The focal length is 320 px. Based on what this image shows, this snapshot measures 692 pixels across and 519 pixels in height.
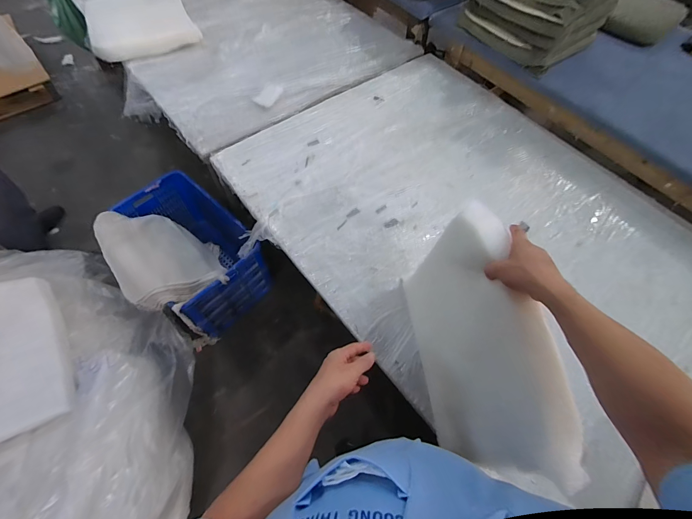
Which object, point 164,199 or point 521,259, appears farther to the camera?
point 164,199

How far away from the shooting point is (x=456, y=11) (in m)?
1.409

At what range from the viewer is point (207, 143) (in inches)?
49.24

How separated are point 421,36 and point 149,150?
1.772m

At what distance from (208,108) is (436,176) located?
954 mm

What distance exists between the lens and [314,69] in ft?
4.762

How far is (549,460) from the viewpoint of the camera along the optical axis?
466 millimetres

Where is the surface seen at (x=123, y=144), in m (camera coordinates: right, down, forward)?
(-1.441, -0.744, 2.098)

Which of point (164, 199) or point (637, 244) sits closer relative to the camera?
point (637, 244)

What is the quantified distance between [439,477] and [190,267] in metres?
1.224

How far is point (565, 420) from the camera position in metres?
0.471

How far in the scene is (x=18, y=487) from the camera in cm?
89.7

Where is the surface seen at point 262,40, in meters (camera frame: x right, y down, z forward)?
(-0.408, -1.077, 1.585)

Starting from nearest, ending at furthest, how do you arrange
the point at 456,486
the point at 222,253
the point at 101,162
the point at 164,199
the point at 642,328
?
the point at 456,486, the point at 642,328, the point at 164,199, the point at 222,253, the point at 101,162

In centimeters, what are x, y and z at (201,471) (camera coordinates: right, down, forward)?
(-54.3, 80.1, 121.8)

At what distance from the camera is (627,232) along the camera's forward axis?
3.550 ft

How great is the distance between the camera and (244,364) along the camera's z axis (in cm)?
147.1

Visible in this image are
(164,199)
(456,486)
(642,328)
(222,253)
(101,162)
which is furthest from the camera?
(101,162)

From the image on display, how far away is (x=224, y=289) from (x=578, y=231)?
1.305m

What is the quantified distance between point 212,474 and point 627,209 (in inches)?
72.62

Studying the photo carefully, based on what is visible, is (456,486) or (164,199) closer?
(456,486)

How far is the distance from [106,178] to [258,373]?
154.1cm

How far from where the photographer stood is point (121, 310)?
1.286 metres
